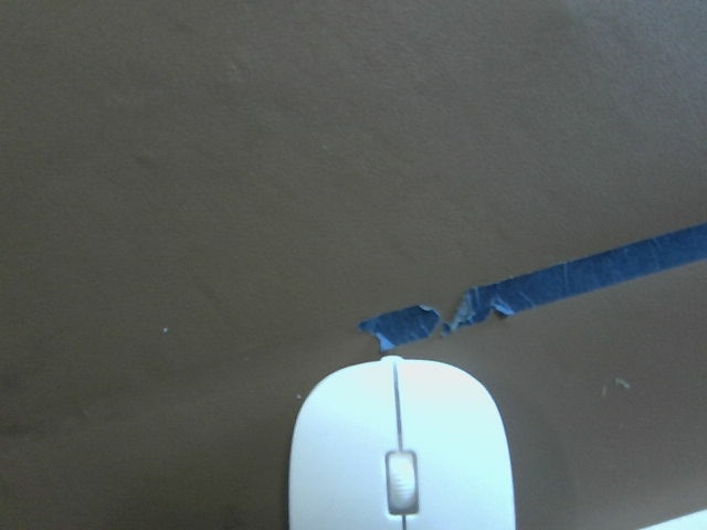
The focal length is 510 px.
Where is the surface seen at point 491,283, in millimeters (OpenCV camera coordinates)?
(38, 4, 142)

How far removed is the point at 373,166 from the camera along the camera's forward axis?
5.41 inches

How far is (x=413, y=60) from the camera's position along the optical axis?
0.13m

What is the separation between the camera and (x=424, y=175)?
5.43 inches

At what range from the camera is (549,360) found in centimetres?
14.6

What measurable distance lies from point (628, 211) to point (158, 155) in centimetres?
12.7

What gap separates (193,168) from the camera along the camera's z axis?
0.449 feet

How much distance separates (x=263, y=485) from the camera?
149 mm

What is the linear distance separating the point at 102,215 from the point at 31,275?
0.085 ft

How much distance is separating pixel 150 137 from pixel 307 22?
5.1 cm

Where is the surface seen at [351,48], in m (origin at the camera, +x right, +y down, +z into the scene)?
(-0.001, -0.057, 0.133)

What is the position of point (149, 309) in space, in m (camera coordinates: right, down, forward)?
(-0.056, 0.012, 0.142)

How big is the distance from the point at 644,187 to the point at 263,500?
13.9 centimetres

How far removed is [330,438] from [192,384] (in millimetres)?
44

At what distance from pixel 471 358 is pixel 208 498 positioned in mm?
86

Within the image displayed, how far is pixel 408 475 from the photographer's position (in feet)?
0.42

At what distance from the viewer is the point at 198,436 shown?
14.7 centimetres

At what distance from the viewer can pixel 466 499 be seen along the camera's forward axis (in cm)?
12.7
